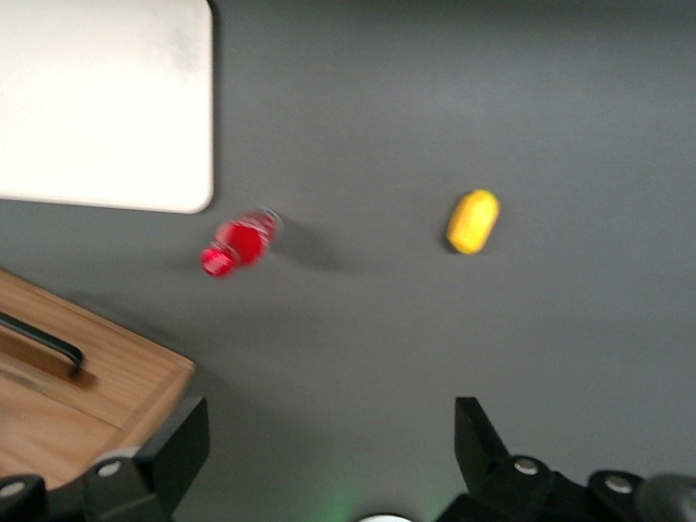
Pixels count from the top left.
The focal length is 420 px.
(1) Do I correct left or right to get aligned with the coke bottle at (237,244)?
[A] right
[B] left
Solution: B
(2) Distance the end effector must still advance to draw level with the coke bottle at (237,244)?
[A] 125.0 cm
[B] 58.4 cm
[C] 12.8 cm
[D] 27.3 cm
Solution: D
